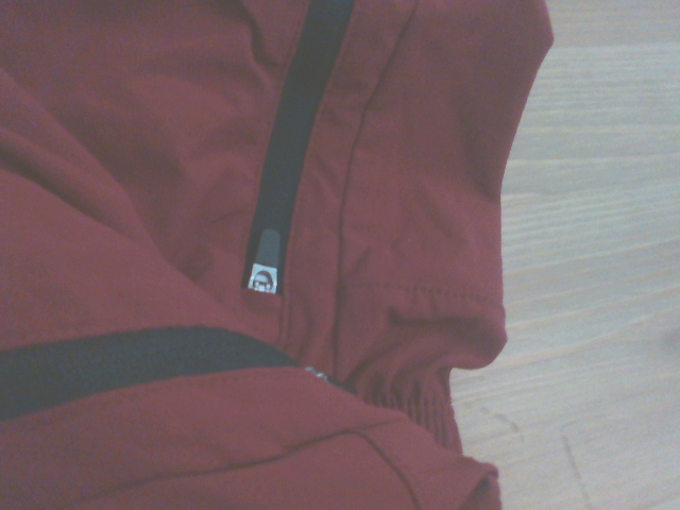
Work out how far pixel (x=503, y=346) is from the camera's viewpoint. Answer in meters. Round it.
0.17 meters
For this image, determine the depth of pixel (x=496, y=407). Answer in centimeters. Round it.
17 centimeters
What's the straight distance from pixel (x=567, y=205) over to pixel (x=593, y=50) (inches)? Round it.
2 inches
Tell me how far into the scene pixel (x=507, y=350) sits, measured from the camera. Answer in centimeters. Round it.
18 centimeters
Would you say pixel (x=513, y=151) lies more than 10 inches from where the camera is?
no
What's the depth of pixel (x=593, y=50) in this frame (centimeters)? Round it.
21 centimeters
